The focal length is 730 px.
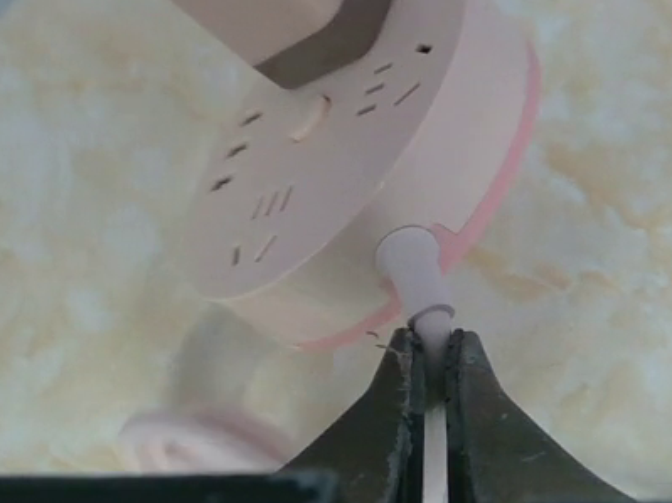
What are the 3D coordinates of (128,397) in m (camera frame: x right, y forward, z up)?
(-0.075, 0.282, -0.054)

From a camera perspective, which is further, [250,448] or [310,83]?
[250,448]

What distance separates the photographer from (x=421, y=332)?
13.8 centimetres

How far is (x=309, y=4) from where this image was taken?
0.17 meters

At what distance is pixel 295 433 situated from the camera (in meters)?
0.28

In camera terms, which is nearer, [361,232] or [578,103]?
[361,232]

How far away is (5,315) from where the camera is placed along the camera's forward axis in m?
0.28

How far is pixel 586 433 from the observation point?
0.27 meters

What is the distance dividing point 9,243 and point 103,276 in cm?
3.6

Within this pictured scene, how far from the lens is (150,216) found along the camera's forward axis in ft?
0.93

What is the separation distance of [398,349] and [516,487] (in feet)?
0.20

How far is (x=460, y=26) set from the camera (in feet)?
0.50

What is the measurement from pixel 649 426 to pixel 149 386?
0.19m

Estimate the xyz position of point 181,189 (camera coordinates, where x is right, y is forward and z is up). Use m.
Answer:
(-0.056, 0.282, 0.023)

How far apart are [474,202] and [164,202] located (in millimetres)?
153

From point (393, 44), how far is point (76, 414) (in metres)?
0.19

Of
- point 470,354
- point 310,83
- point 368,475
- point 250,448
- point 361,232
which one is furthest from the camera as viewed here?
point 250,448

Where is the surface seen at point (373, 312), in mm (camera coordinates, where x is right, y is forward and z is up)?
(9, 164, -14)

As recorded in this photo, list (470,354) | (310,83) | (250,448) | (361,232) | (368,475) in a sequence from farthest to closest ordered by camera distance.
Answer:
(250,448) → (310,83) → (361,232) → (470,354) → (368,475)

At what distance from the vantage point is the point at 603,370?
0.27 meters

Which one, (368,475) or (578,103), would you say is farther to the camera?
(578,103)

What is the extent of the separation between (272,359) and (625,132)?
16.3cm

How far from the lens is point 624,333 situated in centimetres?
27.4
